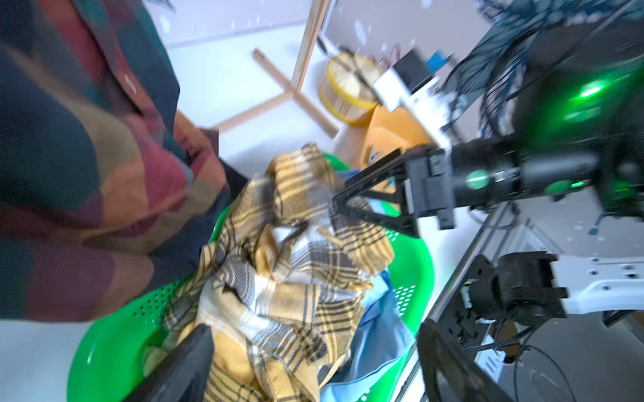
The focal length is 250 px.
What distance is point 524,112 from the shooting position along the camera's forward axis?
0.624 feet

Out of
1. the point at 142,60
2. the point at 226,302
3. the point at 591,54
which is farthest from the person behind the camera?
the point at 142,60

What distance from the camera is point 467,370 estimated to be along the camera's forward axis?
0.229ft

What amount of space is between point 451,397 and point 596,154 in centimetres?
22.5

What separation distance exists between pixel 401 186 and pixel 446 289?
1.158ft

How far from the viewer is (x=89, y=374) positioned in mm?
197

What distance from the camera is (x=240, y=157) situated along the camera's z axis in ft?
1.456

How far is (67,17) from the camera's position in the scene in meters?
0.181

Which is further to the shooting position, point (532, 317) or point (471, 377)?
point (532, 317)

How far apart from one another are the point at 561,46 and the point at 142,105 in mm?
378

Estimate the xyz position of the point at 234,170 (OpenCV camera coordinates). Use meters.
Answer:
(-0.154, -0.051, 0.426)

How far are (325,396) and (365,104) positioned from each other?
48.7 centimetres

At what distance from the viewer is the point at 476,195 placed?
0.224 meters

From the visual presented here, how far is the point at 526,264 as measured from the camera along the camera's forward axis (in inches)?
14.84

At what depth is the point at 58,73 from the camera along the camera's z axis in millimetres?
193

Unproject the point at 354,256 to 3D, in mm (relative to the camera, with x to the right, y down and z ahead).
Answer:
(38, 62, 306)

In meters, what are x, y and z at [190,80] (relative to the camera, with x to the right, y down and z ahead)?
(-0.268, -0.229, 0.484)

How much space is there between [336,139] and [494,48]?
382 millimetres

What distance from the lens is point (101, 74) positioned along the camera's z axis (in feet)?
0.729

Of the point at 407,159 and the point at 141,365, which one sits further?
the point at 141,365

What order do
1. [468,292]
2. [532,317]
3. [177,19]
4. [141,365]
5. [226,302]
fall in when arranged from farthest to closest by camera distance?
[177,19], [468,292], [532,317], [141,365], [226,302]

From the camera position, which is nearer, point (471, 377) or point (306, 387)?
point (471, 377)

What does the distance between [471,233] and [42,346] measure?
71.0 cm
